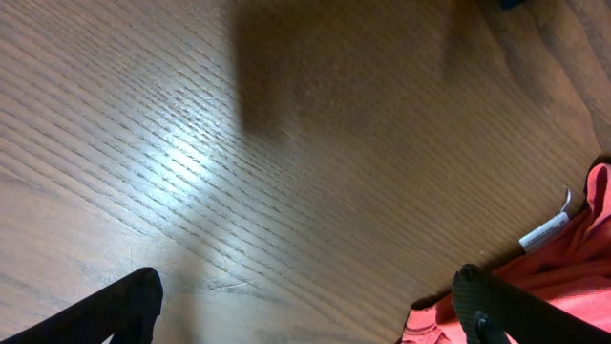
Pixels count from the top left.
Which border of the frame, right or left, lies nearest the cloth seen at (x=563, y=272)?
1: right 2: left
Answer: 1
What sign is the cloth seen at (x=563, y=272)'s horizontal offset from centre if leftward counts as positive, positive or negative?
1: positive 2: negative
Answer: 2
